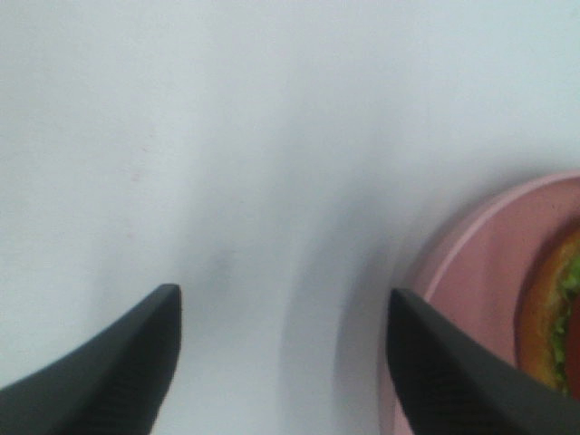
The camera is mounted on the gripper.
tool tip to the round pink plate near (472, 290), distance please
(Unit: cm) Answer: 10.3 centimetres.
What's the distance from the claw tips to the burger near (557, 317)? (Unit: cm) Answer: The gap is 12.6 centimetres.
